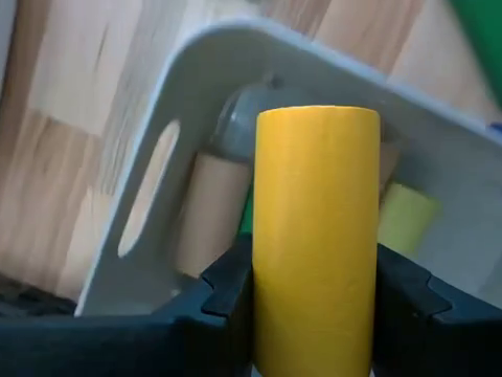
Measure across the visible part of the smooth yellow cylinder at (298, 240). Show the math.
Physical span ≈ 2.9 cm
Edges: (253, 239), (376, 243)
Apparent span = √((376 − 253)² + (243 − 239)²) = 123 px
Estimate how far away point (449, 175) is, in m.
0.187
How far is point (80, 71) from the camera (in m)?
0.178
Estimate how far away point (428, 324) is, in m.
0.058
